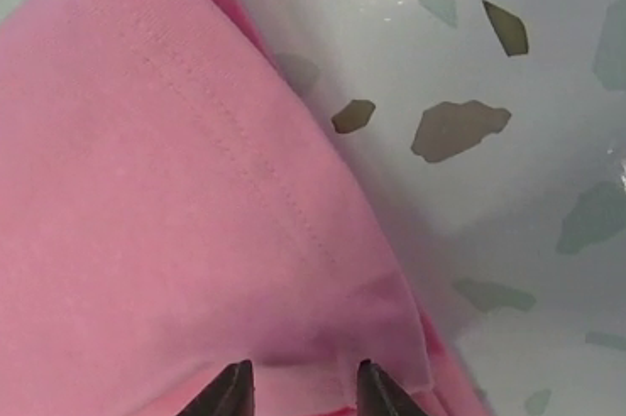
the pink cloth at [114, 213] offset from the gripper tips along pointing direction ... 45mm.
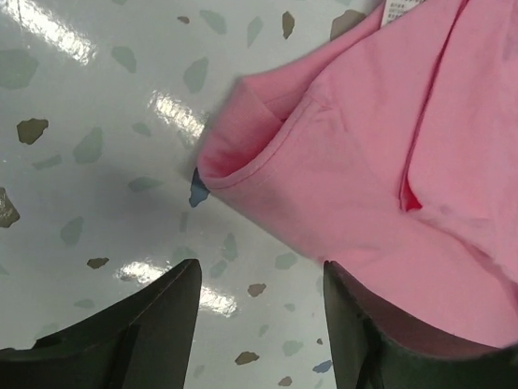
the pink cloth at [404, 153] offset from the gripper tips along pointing direction ... 104mm.
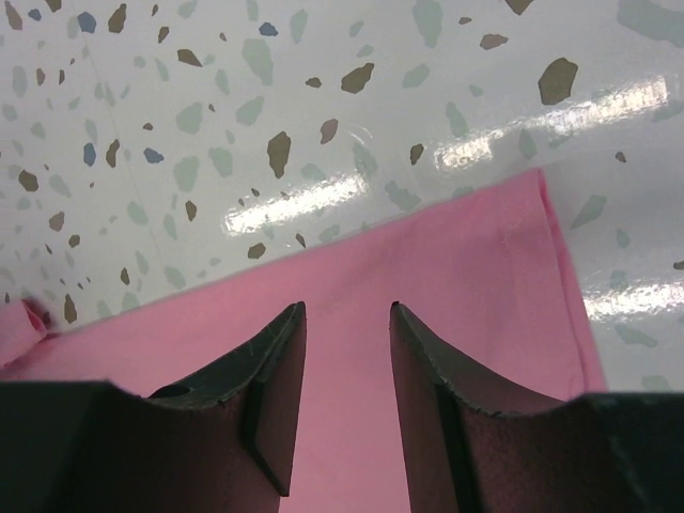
the pink cloth at [481, 266] offset from the gripper tips along pointing direction ... 50mm.
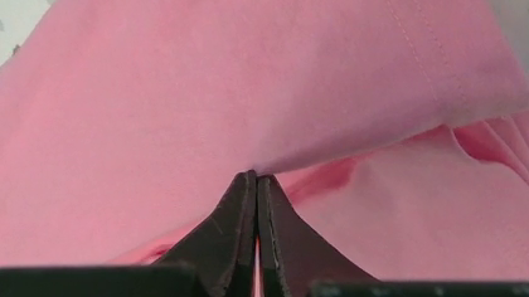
the pink cloth at [286, 16] offset from the gripper tips along pointing direction ... 51mm.
